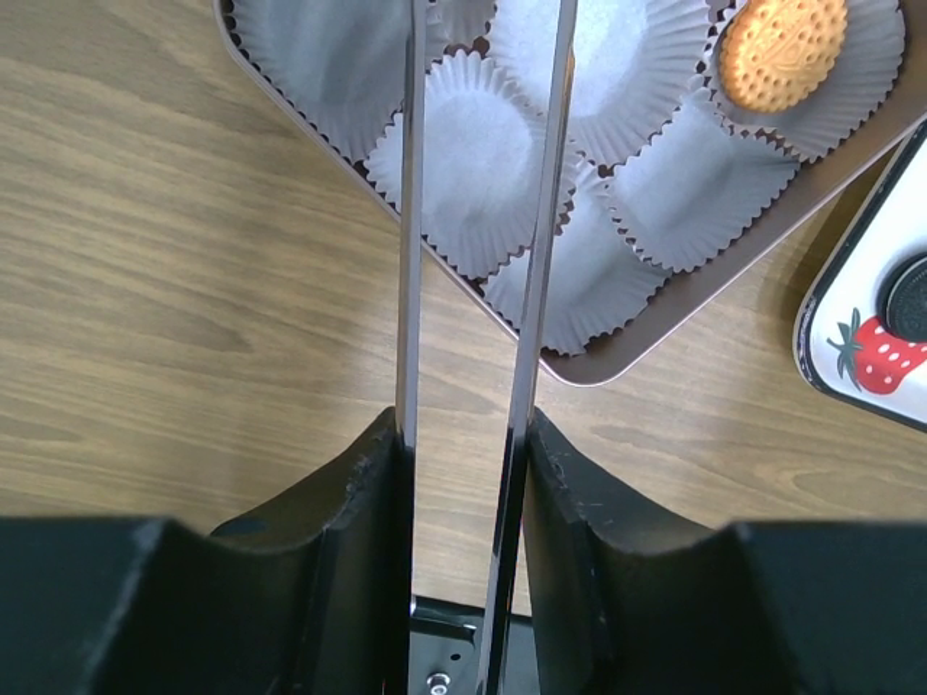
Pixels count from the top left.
Of the orange cookie @ (779, 47) and the black cookie @ (903, 293), the object with the smaller distance to the gripper's fingertips is the orange cookie.
In image terms, the vertical direction the tray @ (613, 354) must move to reach the orange cookie @ (779, 47) is up.
The orange cookie @ (779, 47), as compared with the tray @ (613, 354), is found further to the right in the image.
